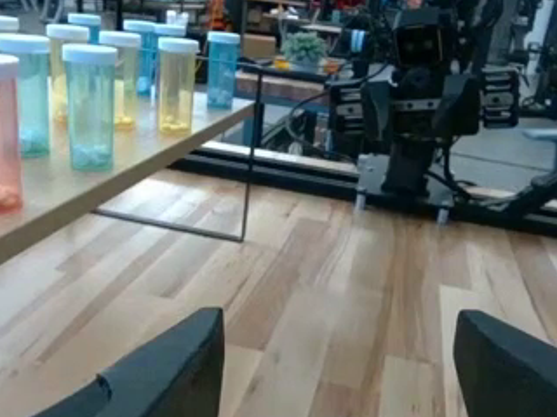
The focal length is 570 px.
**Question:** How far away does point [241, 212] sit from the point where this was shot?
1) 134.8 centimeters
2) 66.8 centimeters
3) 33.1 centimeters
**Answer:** 2

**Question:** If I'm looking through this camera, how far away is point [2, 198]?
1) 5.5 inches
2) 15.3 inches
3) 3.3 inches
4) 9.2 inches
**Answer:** 4

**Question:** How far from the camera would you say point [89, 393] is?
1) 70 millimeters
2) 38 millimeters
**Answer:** 1

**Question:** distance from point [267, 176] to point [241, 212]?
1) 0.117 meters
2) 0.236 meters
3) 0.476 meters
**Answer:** 1

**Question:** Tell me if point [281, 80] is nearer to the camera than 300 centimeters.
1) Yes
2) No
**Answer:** 1

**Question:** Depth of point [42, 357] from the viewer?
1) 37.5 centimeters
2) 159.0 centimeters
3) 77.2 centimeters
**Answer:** 1

